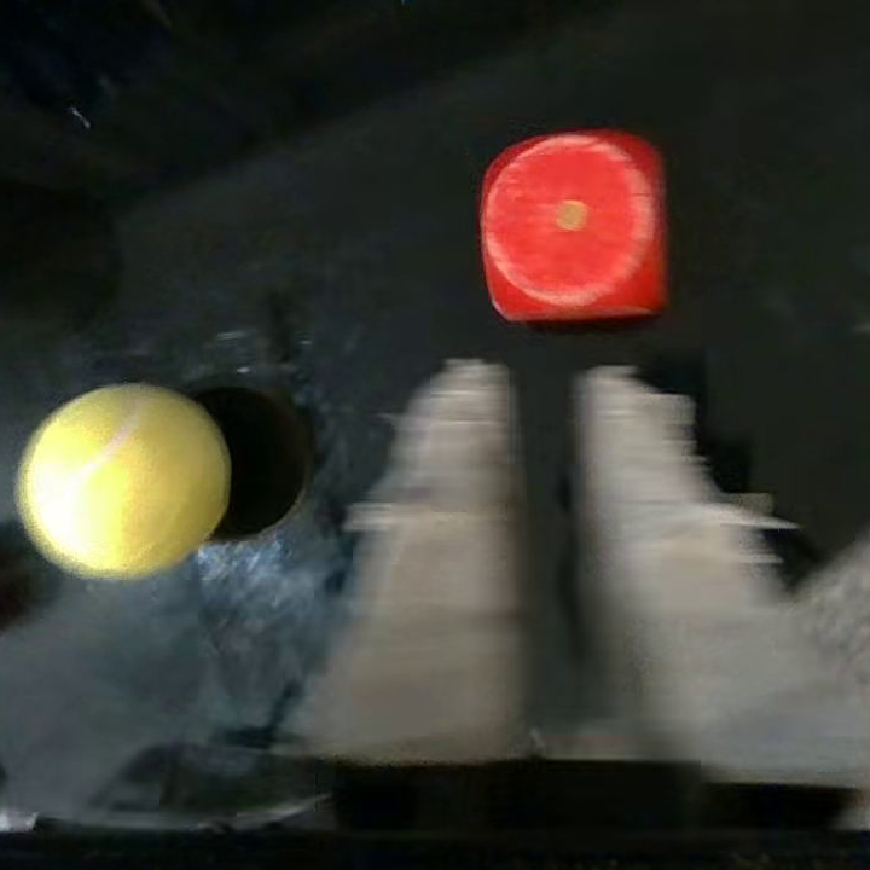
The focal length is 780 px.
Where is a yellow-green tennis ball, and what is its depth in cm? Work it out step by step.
Pixel: (122, 473)
Edges: (123, 384), (123, 578)
Span in the image = 578 - 384 = 194 px
True span ≈ 6.5 cm
Distance = focal length × true span / span in the image = 780 × 6.5 / 194 = 26.1 cm
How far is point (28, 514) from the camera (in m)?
0.33
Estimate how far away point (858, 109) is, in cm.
24.7
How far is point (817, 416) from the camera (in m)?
0.25
